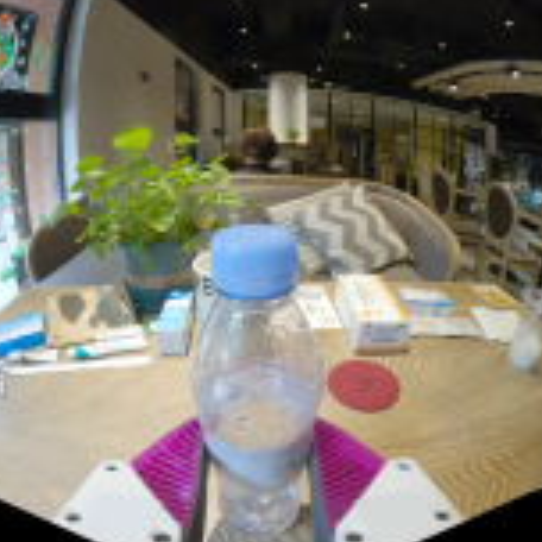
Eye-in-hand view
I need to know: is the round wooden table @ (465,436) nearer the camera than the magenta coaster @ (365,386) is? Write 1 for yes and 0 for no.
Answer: 1
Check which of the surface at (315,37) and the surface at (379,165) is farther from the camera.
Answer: the surface at (379,165)
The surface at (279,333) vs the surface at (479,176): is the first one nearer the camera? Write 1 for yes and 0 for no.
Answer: 1
